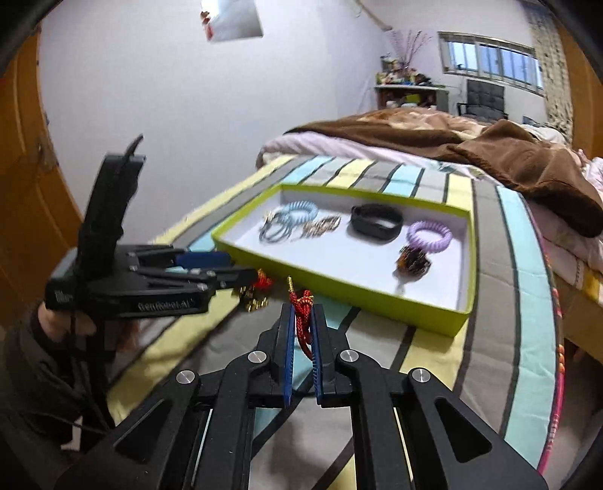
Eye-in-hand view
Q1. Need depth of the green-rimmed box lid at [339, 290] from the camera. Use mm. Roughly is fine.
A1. The green-rimmed box lid at [339, 290] sits about 189 millimeters away.

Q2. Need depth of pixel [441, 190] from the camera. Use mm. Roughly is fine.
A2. Pixel [441, 190] sits about 320 millimeters away.

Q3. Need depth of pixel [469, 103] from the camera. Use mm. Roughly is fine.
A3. Pixel [469, 103] sits about 1507 millimeters away.

